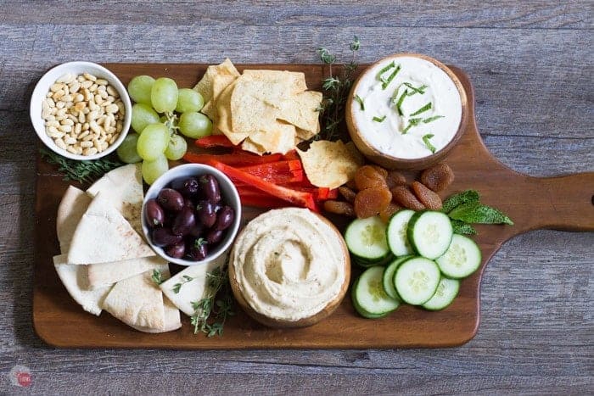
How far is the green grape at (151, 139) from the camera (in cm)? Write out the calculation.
Edges: (152, 123), (152, 160)
Real size ≈ 3.4 cm
Size in the image = 160 - 123 = 37 px
Focal length ≈ 1160 px
Depth = focal length · real size / size in the image = 1160 · 3.4 / 37 = 106.6 cm
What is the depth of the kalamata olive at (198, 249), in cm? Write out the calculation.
Edges: (198, 237), (198, 260)
Real size ≈ 2.0 cm
Size in the image = 260 - 237 = 23 px
Depth = focal length · real size / size in the image = 1160 · 2.0 / 23 = 100.9 cm
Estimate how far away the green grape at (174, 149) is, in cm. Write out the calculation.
Edges: (175, 134), (175, 160)
Real size ≈ 2.5 cm
Size in the image = 160 - 134 = 26 px
Depth = focal length · real size / size in the image = 1160 · 2.5 / 26 = 111.5 cm
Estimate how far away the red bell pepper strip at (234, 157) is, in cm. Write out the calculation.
Edges: (183, 157), (283, 157)
Real size ≈ 9.4 cm
Size in the image = 283 - 183 = 100 px
Depth = focal length · real size / size in the image = 1160 · 9.4 / 100 = 109.0 cm
